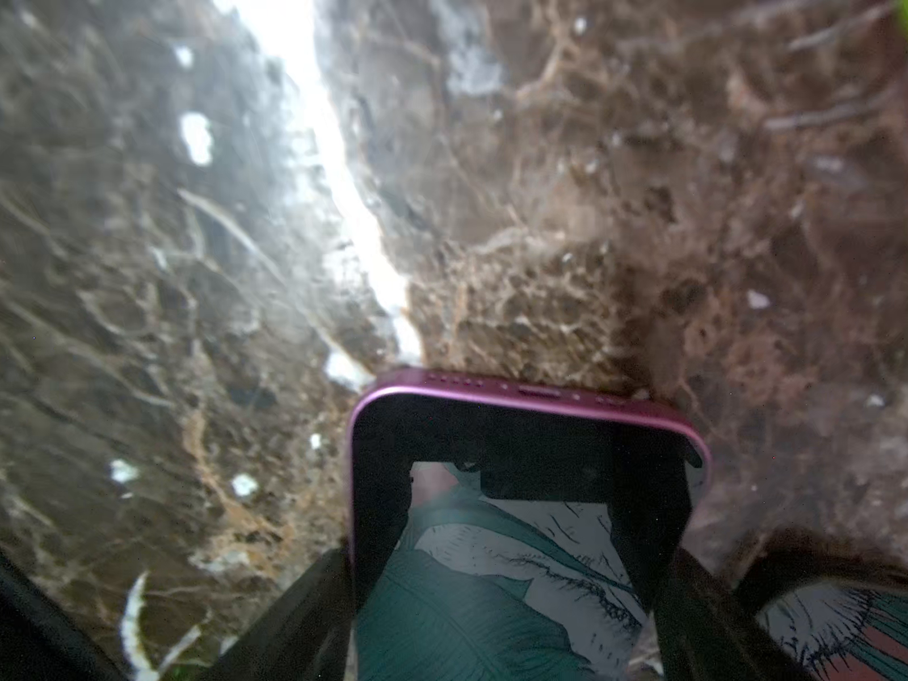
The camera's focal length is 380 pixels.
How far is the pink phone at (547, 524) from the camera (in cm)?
8.1
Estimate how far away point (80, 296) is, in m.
0.069
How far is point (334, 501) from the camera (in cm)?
9.0
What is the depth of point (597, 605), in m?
0.090
